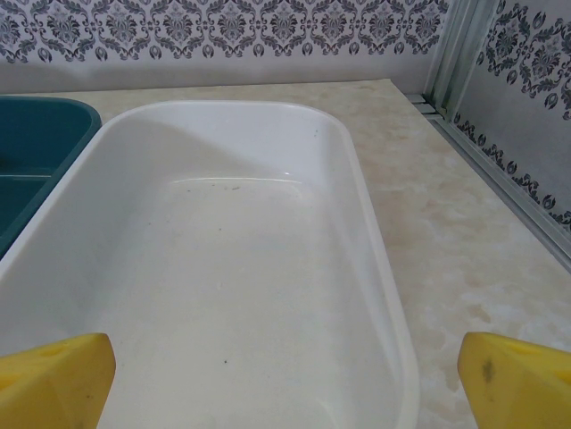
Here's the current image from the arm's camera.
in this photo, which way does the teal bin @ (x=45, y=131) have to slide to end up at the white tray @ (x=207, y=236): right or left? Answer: right
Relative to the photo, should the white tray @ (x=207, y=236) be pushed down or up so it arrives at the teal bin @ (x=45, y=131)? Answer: up
